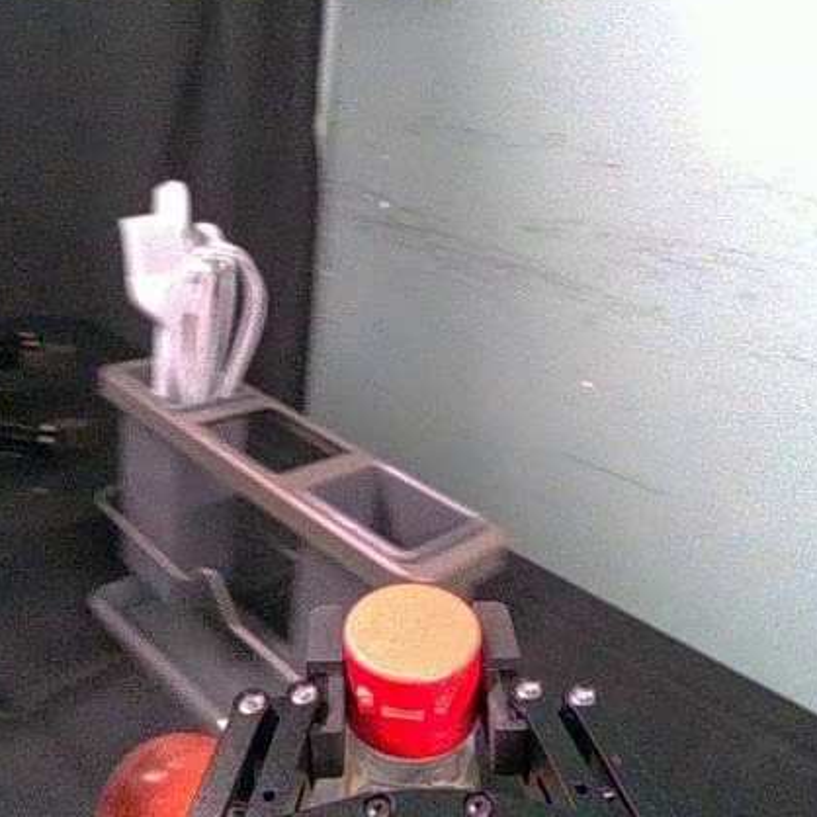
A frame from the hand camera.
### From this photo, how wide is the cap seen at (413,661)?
~2.4 cm

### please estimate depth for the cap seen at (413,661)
~12.9 cm

